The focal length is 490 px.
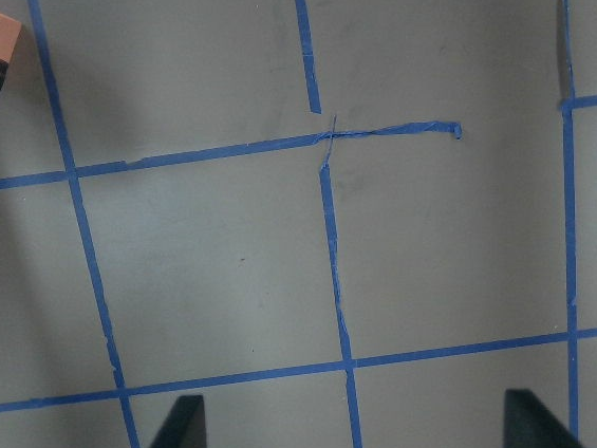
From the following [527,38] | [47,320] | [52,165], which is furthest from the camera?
[47,320]

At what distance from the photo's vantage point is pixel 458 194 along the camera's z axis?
0.479 m

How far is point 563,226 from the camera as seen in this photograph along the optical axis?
482 mm

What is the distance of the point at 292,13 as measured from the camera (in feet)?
1.469

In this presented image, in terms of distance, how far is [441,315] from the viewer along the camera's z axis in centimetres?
50.7

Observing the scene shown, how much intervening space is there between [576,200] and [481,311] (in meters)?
0.146

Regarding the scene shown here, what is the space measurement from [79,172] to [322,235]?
0.810ft

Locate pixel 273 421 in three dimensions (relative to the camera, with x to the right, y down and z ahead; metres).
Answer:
(-0.028, 0.218, 0.542)

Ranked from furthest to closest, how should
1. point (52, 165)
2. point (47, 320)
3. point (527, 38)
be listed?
1. point (47, 320)
2. point (52, 165)
3. point (527, 38)

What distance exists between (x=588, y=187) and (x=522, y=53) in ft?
0.486

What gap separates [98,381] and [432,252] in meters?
0.384

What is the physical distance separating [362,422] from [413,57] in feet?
1.268

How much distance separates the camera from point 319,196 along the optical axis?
0.485m

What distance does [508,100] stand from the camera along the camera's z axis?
457mm

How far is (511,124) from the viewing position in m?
0.462

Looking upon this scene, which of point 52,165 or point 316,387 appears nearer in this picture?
point 52,165

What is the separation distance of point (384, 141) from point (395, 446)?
339 millimetres

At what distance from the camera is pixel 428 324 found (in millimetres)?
510

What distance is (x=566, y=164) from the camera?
0.468 meters

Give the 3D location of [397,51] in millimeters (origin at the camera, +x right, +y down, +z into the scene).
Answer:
(93, -161, 452)

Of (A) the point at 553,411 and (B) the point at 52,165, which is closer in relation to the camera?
(B) the point at 52,165

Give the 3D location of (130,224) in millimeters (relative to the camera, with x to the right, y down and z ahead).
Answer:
(-169, 1, 499)
